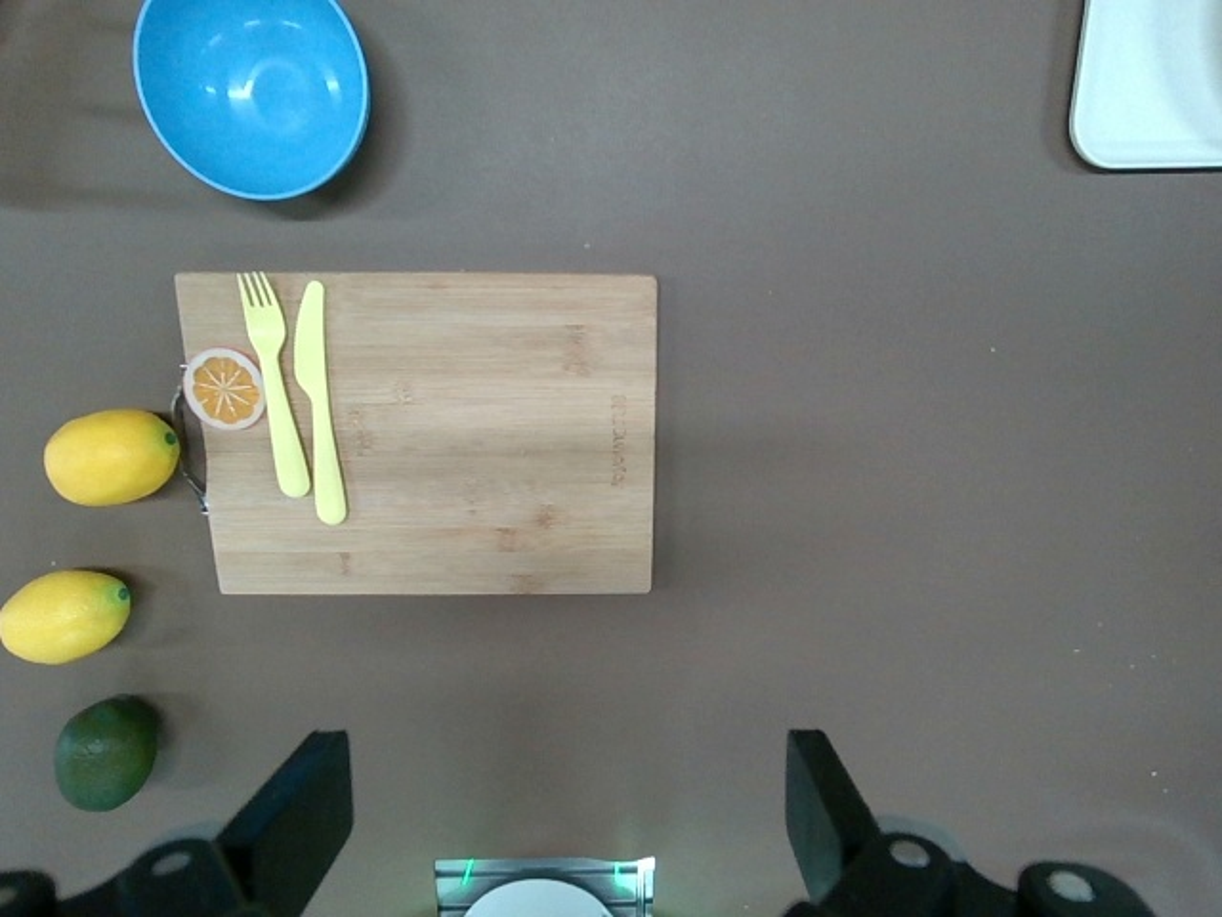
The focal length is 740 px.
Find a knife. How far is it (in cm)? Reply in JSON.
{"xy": [312, 329], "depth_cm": 50.8}
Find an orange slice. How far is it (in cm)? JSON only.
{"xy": [222, 383], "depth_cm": 51.4}
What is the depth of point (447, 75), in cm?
48.5
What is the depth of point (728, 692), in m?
0.610
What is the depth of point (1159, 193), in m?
0.521
